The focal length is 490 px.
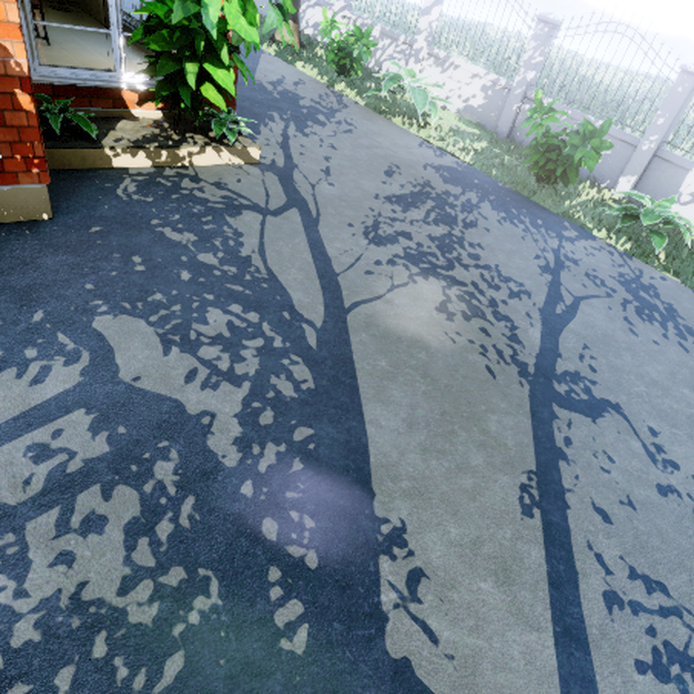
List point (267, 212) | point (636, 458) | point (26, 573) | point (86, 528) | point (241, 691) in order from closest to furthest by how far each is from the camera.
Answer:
point (241, 691)
point (26, 573)
point (86, 528)
point (636, 458)
point (267, 212)

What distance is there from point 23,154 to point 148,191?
1.49 meters

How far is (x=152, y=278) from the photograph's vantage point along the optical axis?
186 inches

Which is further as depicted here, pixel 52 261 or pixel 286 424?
pixel 52 261

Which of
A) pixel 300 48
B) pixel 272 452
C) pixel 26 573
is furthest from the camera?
pixel 300 48

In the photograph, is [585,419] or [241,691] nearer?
[241,691]

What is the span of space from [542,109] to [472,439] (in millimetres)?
7342

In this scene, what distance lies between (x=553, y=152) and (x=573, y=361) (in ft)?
17.6

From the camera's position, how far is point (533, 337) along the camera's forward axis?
5425 millimetres

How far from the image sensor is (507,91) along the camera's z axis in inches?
474

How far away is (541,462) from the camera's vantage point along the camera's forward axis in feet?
12.6

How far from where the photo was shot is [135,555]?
2.64 metres

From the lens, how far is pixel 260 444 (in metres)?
3.42

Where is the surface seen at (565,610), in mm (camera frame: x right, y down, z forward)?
(1373, 1655, 2855)

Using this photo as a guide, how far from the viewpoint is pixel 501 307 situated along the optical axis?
19.0ft

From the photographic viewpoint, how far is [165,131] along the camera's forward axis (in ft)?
23.1

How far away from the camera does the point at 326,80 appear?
1339cm

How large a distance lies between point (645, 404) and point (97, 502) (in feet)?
16.2

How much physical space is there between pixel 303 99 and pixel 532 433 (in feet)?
31.5

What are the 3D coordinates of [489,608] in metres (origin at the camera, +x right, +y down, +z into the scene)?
(0.86, 1.58, 2.77)

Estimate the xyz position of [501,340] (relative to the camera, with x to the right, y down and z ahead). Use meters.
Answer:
(1.67, -0.05, 5.22)

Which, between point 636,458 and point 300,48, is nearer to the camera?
point 636,458

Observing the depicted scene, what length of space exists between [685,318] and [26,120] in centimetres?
798
